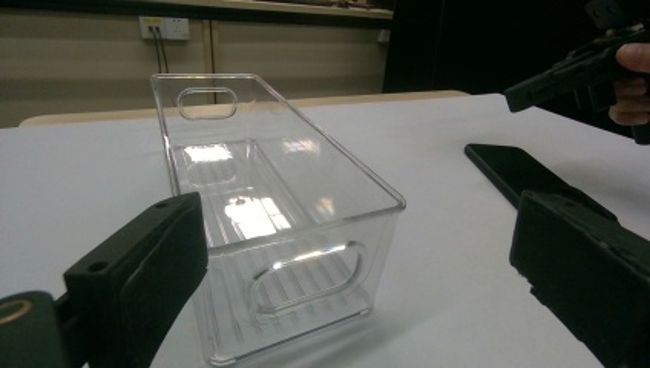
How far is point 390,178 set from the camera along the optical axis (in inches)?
13.38

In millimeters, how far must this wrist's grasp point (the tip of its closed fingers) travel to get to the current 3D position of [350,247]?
48

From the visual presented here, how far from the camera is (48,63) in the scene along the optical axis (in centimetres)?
116.9

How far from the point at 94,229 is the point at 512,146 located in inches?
18.99

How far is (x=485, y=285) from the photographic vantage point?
0.222 meters

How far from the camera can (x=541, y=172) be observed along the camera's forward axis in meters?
0.362

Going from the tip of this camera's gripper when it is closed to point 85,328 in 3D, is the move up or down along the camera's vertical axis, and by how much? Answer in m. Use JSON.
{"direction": "down", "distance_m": 0.018}

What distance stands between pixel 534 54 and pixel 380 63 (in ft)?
3.203

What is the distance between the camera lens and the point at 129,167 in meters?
0.311

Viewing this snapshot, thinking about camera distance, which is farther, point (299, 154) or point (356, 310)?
point (299, 154)

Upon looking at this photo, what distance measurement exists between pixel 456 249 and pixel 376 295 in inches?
3.30

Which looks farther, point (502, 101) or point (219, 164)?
point (502, 101)

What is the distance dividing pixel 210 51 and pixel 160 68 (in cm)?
22.2

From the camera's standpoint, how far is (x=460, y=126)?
0.498 meters

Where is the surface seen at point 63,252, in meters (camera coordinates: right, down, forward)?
(-0.173, 0.045, 0.218)

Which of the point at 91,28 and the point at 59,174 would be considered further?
the point at 91,28

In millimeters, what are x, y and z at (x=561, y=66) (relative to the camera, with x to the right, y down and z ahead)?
(227, -113, 316)

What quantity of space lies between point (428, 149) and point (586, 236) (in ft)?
1.177

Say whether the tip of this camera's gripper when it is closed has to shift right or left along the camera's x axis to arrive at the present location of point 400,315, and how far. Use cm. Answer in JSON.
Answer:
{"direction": "right", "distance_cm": 3.5}

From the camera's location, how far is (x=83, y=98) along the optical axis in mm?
1273

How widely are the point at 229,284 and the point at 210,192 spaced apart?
6.73 inches

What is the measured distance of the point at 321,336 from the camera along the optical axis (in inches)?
6.99

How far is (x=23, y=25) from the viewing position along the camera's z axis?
3.593 feet

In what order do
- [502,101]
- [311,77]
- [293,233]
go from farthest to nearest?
[311,77]
[502,101]
[293,233]

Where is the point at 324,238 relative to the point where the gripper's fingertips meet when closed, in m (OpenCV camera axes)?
(-0.010, 0.016, 0.031)

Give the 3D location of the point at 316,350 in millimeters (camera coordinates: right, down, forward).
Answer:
(-5, 85, 170)

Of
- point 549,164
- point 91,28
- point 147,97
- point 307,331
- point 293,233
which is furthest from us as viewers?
point 147,97
